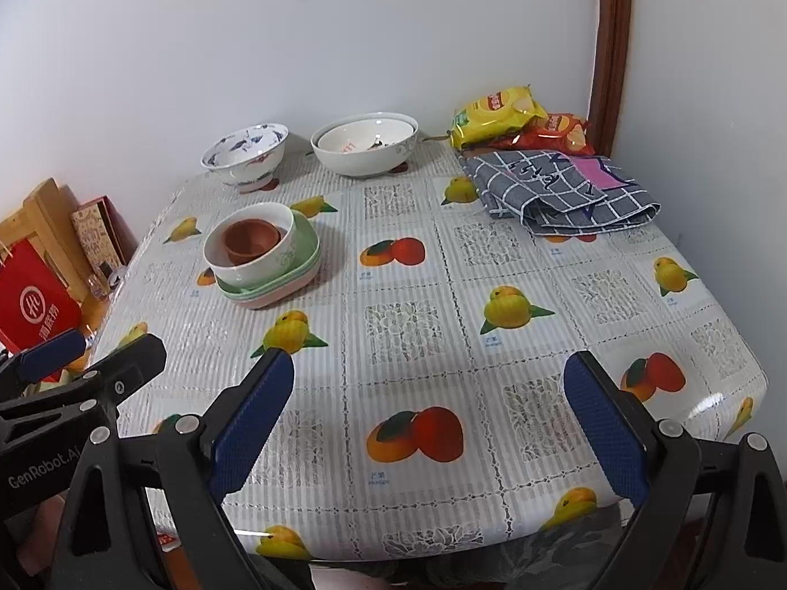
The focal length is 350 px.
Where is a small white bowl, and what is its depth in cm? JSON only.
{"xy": [386, 131], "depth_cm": 66.3}
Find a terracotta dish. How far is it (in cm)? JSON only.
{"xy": [246, 239], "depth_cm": 39.6}
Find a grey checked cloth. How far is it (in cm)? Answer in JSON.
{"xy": [556, 193], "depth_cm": 49.8}
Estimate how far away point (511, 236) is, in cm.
46.4
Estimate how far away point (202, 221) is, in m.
0.53
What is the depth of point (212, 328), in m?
0.36
